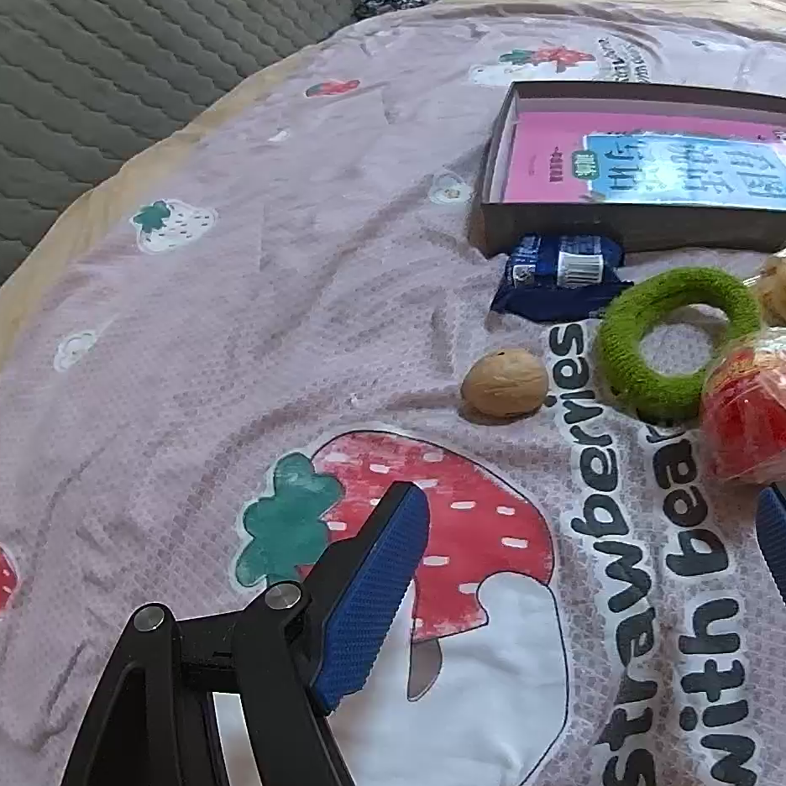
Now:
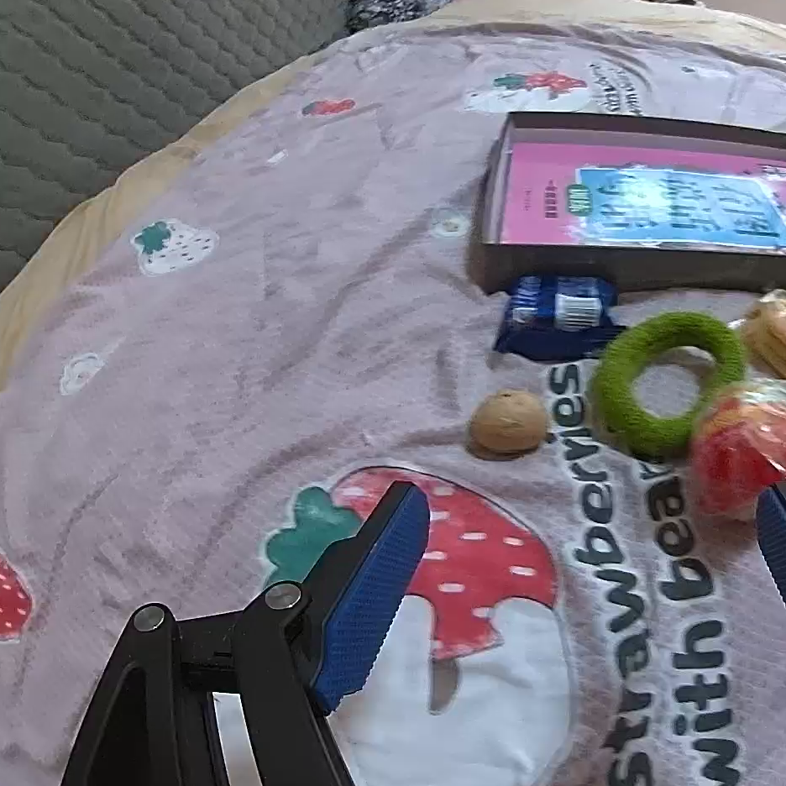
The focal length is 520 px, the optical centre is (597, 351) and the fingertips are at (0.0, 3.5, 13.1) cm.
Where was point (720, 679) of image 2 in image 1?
[735, 666]
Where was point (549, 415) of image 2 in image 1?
[549, 377]
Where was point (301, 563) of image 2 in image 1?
[280, 537]
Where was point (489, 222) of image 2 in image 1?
[491, 186]
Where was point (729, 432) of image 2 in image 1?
[743, 384]
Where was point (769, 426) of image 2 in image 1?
out of view
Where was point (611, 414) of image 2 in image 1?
[616, 373]
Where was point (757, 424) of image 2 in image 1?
[775, 374]
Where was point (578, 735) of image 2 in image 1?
[572, 728]
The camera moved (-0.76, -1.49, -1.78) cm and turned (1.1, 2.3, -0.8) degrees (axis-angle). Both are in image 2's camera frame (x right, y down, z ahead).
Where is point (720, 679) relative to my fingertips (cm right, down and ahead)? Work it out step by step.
In image 1: (735, 666)
Lens distortion: too large to triangulate
Estimated depth ≈ 15.3 cm
Right of the camera ≈ 4.3 cm
Down from the camera ≈ 11.6 cm
From the fingertips = (right, down, depth) - fingertips = (4.3, 11.6, 15.3) - (0.0, 3.5, 13.1) = (4.3, 8.1, 2.2) cm
Is that point where the fingertips would close? no
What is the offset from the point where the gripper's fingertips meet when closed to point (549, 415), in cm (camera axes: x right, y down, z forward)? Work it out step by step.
In image 1: (549, 377)
Lens distortion: small
Without the rotation = (549, 377) rotated by (-1.1, -2.3, 0.8) degrees = (527, 386)
Parallax in y = 386 - 415 = -29 px
Pixels from centre = 386 - 351 = 35 px
Depth = (focal length × move down - pixels from centre × move ahead) / parallax = (520 × (-1.49) - 35 × (-1.78)) / (-29) = (-774.8 - (-62.3)) / (-29) = -712.5 / (-29) = 24.6 cm
Right of the camera = (x - centre x) × depth / focal length = (549 - 597) × 24.6 / 520 = -2.3 cm
Down from the camera = (y - centre y) × depth / focal length = (415 - 351) × 24.6 / 520 = 3.0 cm
From the fingertips = (right, down, depth) - fingertips = (-2.3, 3.0, 24.6) - (0.0, 3.5, 13.1) = (-2.3, -0.5, 11.5) cm
Is that point where the fingertips would close? no
